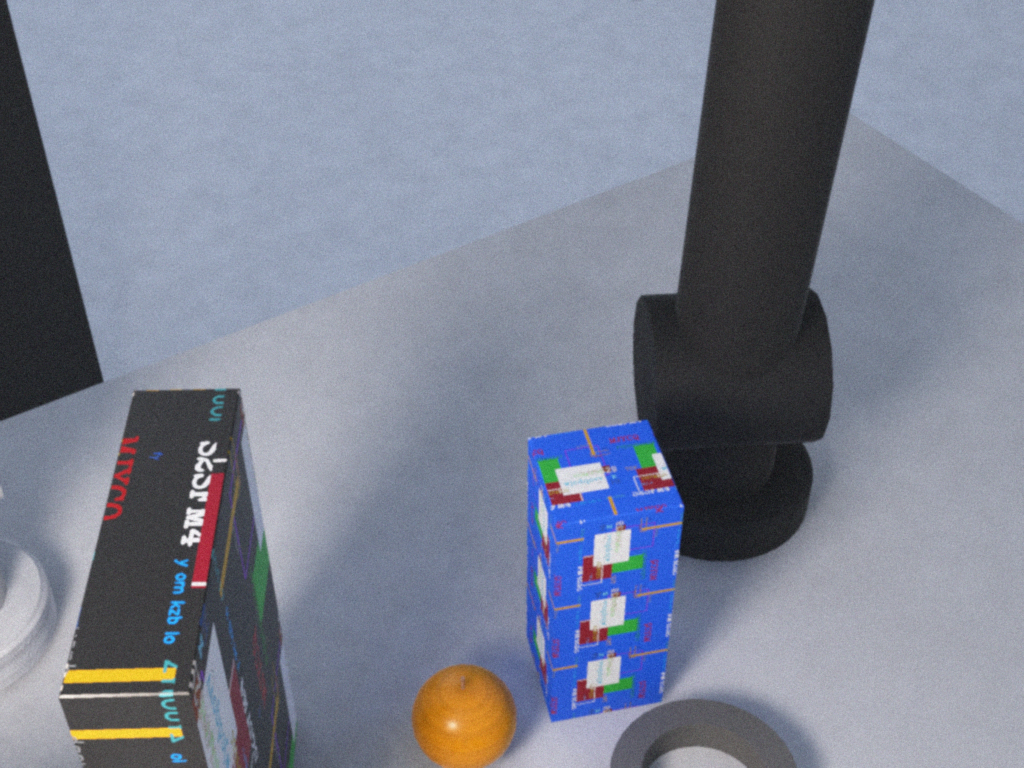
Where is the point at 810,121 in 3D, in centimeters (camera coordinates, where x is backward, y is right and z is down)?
(-77.5, 16.1, -14.1)

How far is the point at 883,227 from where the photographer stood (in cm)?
131.3

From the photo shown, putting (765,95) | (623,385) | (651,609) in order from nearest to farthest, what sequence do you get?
1. (765,95)
2. (651,609)
3. (623,385)

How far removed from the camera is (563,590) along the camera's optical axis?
2.720ft

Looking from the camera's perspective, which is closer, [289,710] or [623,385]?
[289,710]

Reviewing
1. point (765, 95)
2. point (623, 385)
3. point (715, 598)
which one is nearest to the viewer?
point (765, 95)

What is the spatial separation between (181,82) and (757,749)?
272.5 centimetres

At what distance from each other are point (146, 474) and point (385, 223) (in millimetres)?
2223

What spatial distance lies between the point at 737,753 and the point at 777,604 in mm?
130

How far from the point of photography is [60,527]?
3.410ft

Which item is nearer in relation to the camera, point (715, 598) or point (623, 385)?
point (715, 598)

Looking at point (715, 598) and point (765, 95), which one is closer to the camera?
point (765, 95)

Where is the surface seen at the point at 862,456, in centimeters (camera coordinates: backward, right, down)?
(-109.2, 26.6, 5.5)

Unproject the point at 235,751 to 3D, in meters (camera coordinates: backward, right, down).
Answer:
(-0.687, -0.132, 0.175)

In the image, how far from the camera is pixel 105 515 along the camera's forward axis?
0.657 metres

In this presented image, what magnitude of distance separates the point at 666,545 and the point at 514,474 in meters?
0.271

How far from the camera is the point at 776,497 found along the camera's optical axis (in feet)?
3.321

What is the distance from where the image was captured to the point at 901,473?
107.9cm

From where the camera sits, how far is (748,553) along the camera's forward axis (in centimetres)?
100.6

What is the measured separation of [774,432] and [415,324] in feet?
1.214

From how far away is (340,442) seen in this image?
1.104 meters

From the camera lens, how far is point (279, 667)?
839 mm

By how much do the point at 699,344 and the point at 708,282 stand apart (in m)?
0.055
